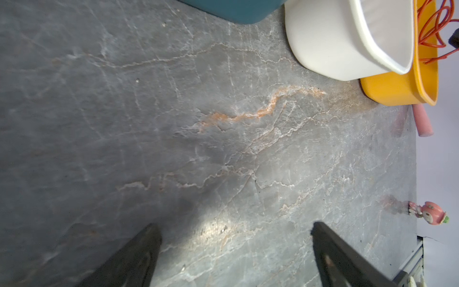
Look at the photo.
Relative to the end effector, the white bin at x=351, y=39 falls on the right.
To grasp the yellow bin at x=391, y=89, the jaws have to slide right.
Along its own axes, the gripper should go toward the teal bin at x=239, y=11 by seven millimetres to the right and one hundred thirteen millimetres up.
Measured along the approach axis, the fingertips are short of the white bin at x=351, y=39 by seventy-nine millimetres.
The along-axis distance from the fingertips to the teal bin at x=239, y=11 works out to seventy-seven millimetres.
